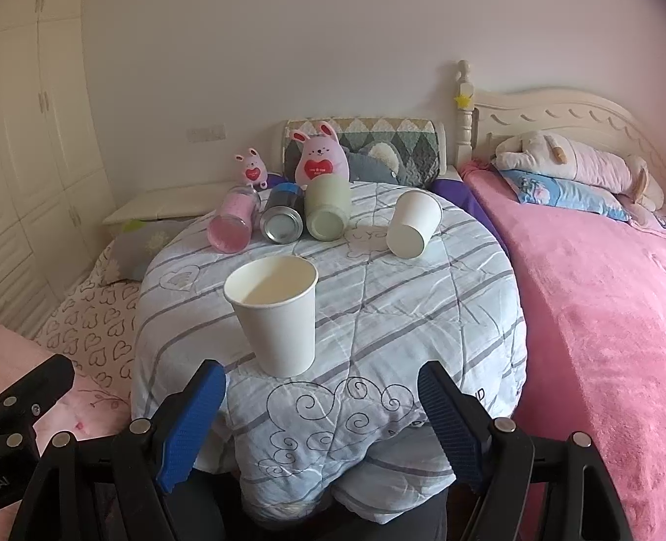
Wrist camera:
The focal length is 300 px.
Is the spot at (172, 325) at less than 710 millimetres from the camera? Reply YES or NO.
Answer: YES
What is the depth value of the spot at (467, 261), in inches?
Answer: about 14.8 inches
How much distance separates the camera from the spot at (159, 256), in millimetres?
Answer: about 441 millimetres
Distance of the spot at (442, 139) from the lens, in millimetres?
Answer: about 1135 millimetres
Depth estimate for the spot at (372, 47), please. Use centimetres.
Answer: about 105.9 centimetres
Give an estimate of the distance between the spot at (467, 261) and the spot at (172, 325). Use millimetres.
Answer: about 373 millimetres
